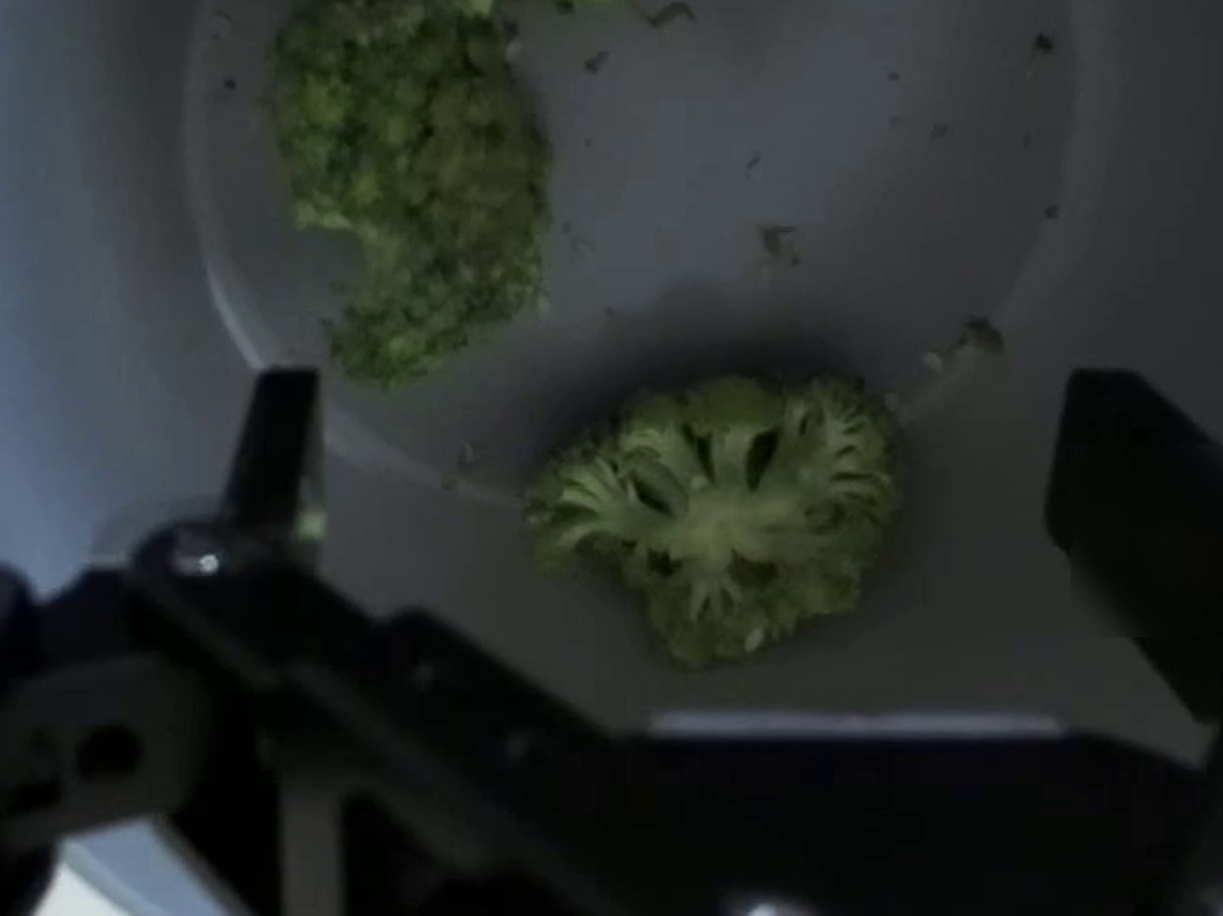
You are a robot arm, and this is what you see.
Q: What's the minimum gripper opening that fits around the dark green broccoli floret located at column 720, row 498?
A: About 66 mm
